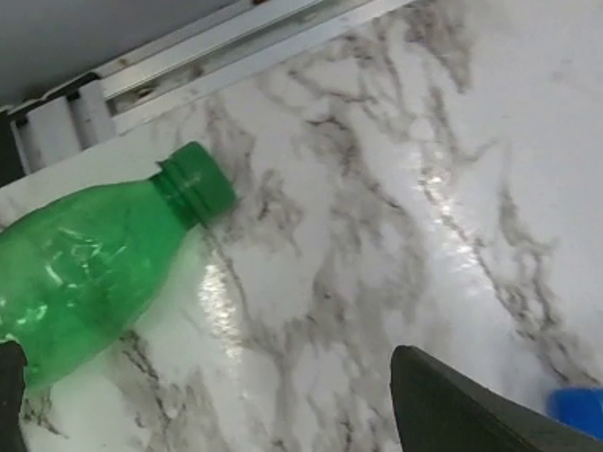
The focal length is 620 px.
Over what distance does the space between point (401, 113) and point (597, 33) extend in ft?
0.243

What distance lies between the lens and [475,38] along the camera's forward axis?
248 mm

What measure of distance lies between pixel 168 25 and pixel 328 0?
7.6 centimetres

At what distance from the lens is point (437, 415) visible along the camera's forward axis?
0.385ft

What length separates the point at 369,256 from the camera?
0.813ft

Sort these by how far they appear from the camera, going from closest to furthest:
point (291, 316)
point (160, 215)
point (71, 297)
point (71, 297) → point (160, 215) → point (291, 316)

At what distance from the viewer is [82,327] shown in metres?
0.214

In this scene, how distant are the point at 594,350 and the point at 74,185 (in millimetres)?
220

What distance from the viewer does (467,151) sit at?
0.246 metres

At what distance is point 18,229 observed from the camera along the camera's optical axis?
0.706 feet

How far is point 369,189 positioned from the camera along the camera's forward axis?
25.0 cm

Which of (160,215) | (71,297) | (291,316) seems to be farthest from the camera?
(291,316)

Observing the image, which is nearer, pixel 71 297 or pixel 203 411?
pixel 71 297

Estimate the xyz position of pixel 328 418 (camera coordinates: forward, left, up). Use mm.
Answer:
(245, -11, -78)

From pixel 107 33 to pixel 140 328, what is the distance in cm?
13.6

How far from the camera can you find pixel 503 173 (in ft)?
0.798

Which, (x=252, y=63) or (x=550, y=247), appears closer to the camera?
(x=550, y=247)

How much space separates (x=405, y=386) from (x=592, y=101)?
0.155 meters

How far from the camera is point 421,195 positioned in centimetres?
24.7

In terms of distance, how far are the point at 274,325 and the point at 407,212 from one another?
0.228 feet

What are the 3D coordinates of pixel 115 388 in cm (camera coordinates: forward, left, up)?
(25.8, 8.1, -7.1)

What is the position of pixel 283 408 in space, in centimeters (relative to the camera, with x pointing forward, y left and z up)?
(24.8, 0.7, -7.5)

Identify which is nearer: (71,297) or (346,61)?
(71,297)
